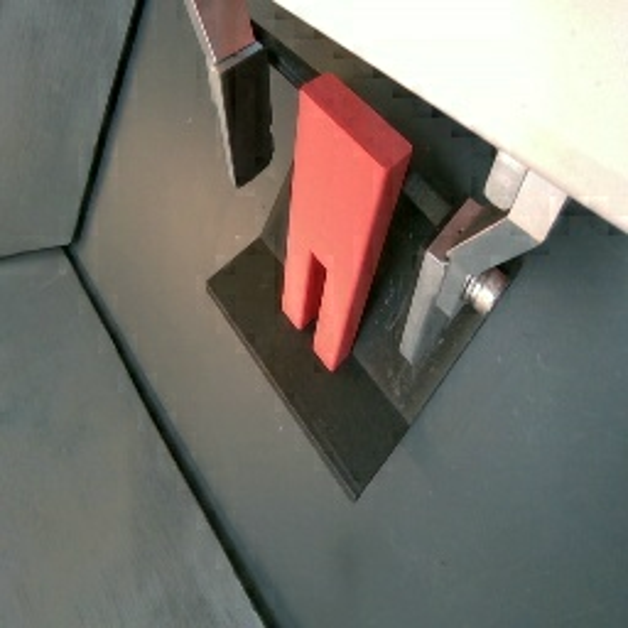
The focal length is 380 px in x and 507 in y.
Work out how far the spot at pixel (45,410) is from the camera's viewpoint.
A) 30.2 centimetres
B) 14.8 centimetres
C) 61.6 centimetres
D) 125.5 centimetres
A
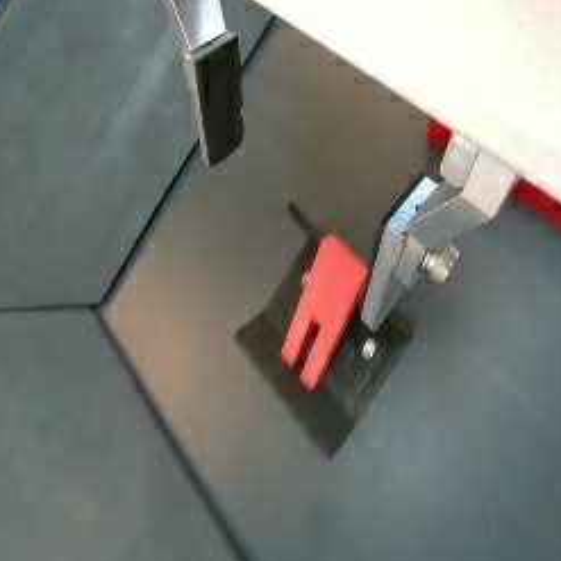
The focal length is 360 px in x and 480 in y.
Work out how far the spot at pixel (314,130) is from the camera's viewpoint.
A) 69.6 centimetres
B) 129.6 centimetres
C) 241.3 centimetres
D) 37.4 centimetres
D
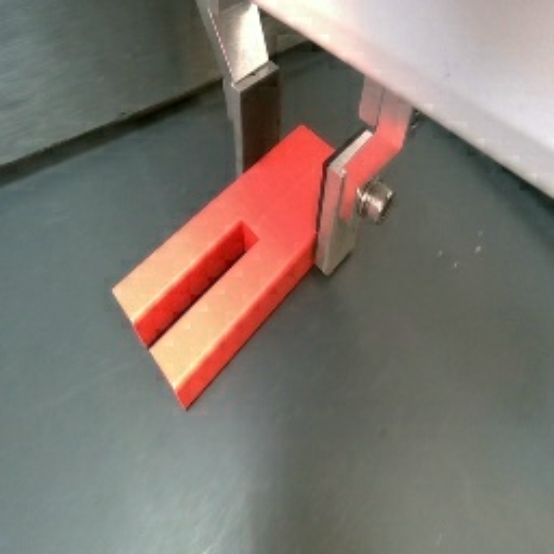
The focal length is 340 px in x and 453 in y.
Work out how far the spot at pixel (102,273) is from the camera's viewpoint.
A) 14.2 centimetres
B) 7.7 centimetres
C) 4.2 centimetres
A
